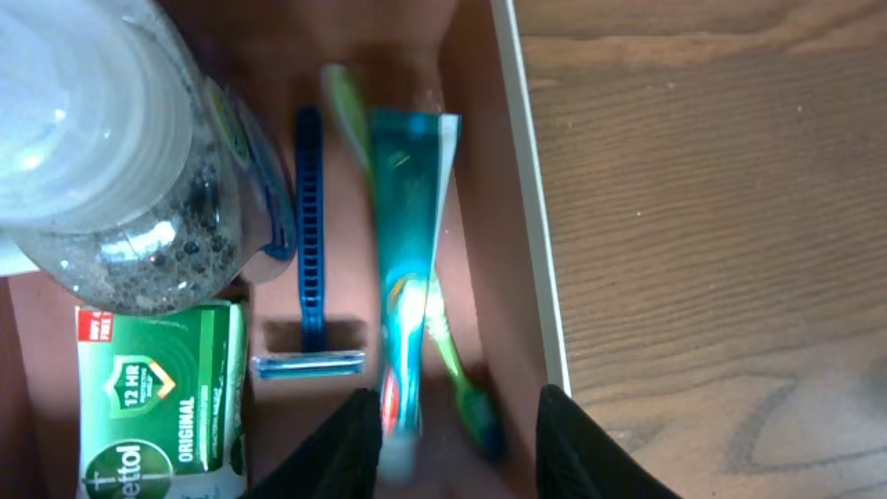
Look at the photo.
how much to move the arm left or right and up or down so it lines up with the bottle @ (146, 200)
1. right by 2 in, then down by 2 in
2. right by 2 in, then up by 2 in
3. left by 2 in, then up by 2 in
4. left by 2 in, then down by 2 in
3.

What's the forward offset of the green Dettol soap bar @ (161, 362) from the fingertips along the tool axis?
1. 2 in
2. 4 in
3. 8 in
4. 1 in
1.

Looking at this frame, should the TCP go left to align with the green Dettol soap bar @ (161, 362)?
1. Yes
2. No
1.

